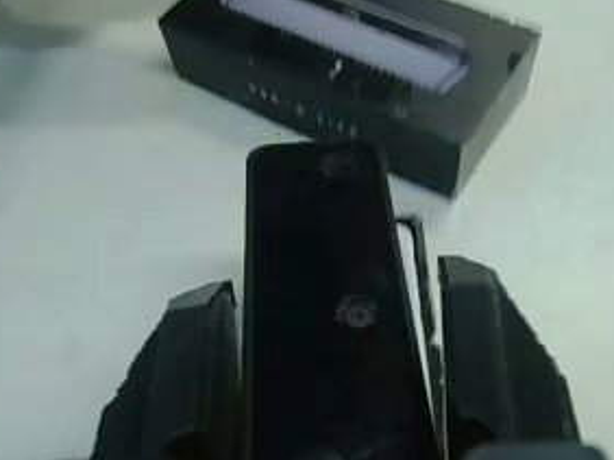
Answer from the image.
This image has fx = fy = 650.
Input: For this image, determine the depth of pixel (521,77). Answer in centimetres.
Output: 20.8 centimetres
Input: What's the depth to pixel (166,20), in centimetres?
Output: 22.4 centimetres
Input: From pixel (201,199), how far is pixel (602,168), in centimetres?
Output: 12.9 centimetres
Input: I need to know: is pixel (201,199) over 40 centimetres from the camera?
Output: no
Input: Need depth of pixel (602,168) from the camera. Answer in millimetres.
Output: 205 millimetres
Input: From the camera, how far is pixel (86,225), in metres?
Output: 0.213 metres
